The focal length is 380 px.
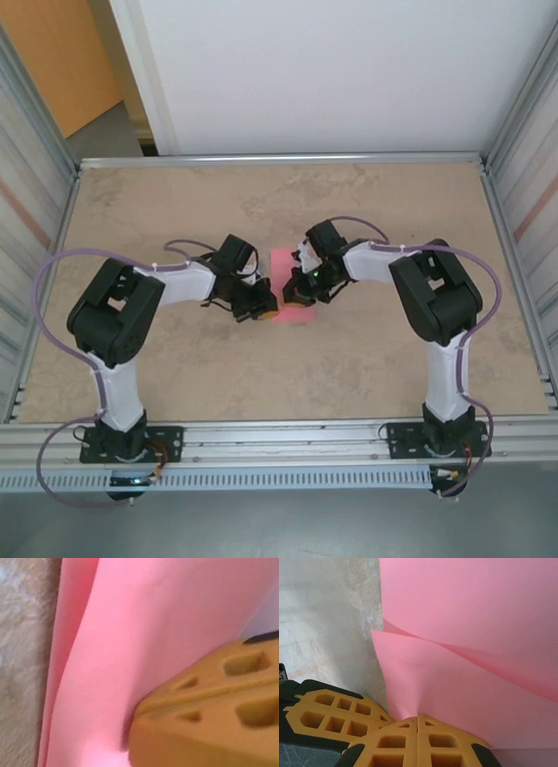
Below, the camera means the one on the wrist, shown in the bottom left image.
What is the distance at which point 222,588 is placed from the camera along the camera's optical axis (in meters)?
0.098

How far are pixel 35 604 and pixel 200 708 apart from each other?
43 millimetres

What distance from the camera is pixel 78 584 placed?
63 millimetres

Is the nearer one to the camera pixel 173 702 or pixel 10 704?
pixel 10 704

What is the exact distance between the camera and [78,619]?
0.066m

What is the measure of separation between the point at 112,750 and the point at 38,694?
0.102 feet

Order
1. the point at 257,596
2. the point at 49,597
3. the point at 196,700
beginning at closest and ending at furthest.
the point at 49,597
the point at 196,700
the point at 257,596

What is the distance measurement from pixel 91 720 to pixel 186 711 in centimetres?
2.1

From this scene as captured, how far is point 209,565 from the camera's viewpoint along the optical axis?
90 millimetres

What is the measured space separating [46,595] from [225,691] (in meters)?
0.047

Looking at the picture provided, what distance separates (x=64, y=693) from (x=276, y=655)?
53 mm

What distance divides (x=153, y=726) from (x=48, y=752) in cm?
2.4

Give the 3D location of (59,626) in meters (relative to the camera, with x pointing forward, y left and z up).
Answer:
(0.063, 0.014, 0.006)

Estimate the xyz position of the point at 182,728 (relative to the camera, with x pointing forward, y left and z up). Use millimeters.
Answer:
(79, -9, -14)

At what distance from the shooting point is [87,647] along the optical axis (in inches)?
2.77

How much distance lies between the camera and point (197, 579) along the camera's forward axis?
0.292 feet

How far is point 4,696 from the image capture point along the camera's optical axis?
0.061 meters

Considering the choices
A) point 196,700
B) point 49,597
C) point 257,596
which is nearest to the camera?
point 49,597

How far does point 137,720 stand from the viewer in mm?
88

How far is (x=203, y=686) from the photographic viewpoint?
0.090 metres

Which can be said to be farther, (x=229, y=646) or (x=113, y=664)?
(x=229, y=646)

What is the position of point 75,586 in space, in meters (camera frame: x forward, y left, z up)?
(0.063, 0.011, 0.013)

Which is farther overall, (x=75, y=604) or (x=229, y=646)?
(x=229, y=646)
